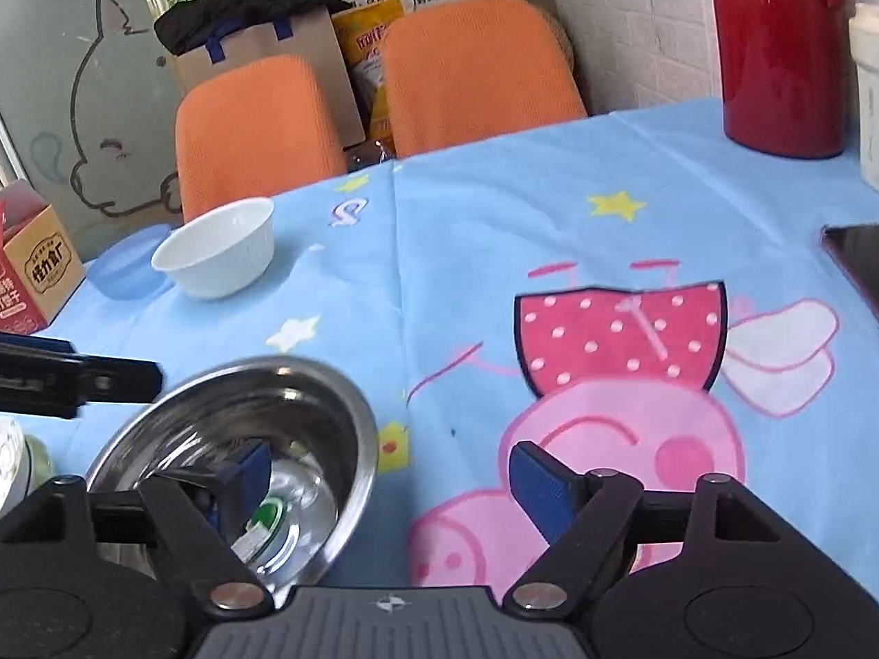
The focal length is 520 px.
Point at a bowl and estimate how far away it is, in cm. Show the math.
Location: (228, 261)
Opposite edges: (170, 277), (272, 226)
Apparent span = √((272 − 170)² + (277 − 226)²) = 114 px
Actual span ≈ 8.8 cm
Depth = focal length × actual span / apparent span = 520 × 8.8 / 114 = 40.1 cm
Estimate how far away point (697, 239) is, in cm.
28.5
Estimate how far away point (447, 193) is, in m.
0.438
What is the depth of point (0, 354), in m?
0.120
